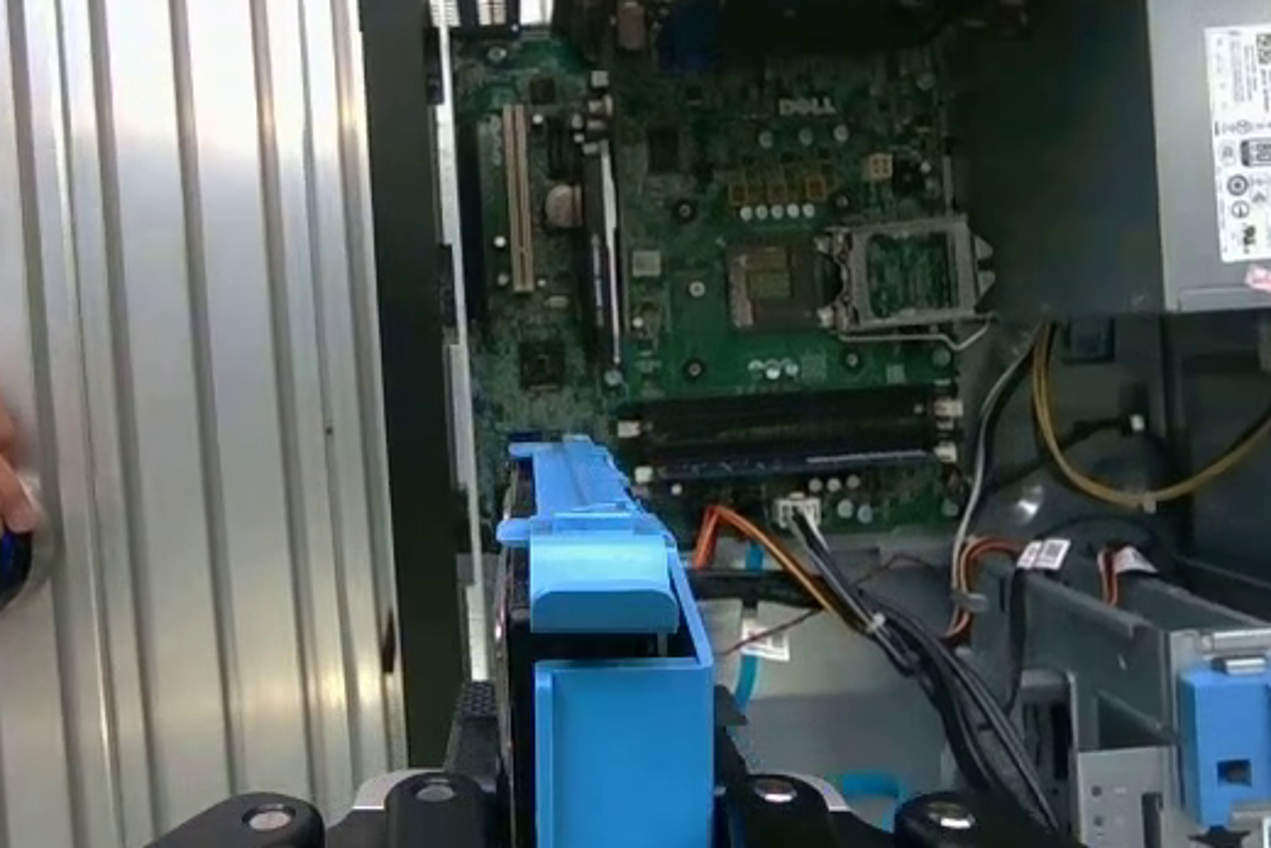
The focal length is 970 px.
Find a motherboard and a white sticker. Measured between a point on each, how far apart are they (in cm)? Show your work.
Motherboard: pixel (722, 277), depth ≈ 45.8 cm
White sticker: pixel (1260, 64), depth ≈ 31.8 cm
Offset across the image ≈ 16.2 cm
Depth offset = 45.8 − 31.8 = 14.0 cm
Total distance = √(offset across the image² + depth offset²) = √(16.2² + 14.0²) = 21.4 cm
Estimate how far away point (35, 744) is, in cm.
47.6
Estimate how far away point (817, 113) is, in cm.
45.8
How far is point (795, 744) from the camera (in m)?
0.477
